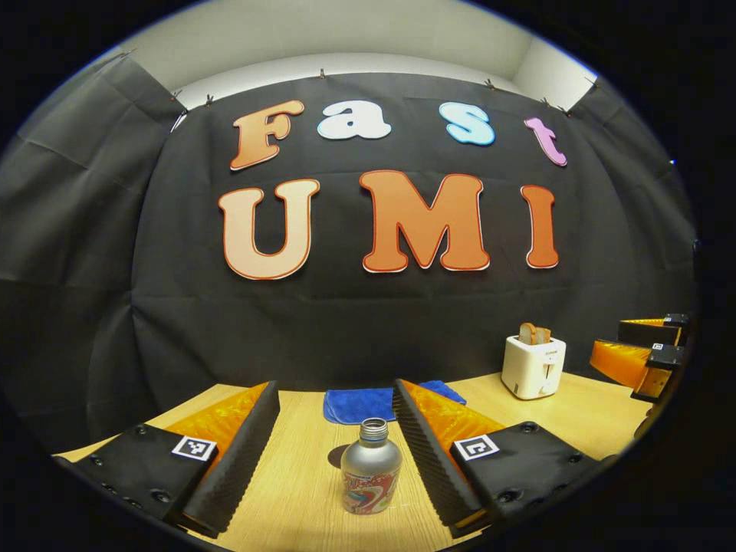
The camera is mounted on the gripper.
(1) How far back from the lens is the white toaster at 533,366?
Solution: I'd estimate 44.7 cm.
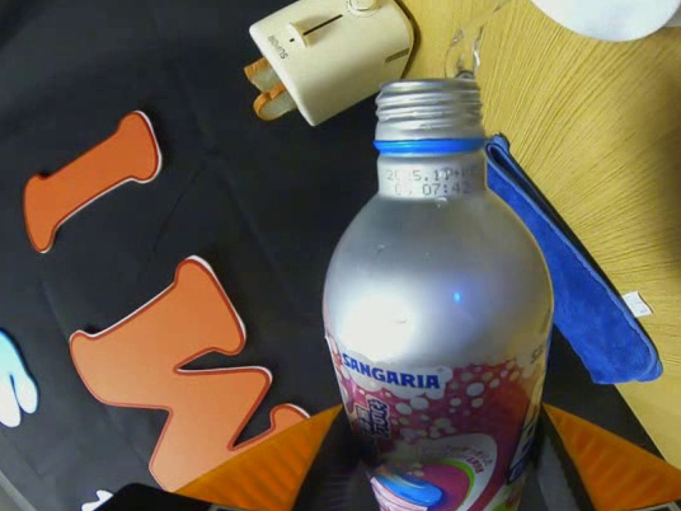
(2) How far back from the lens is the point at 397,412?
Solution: I'd estimate 9.6 cm.
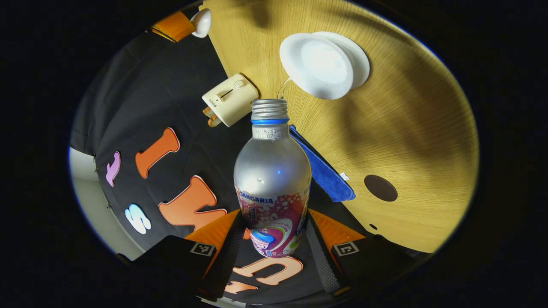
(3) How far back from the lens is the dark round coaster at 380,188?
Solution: I'd estimate 22.4 cm.
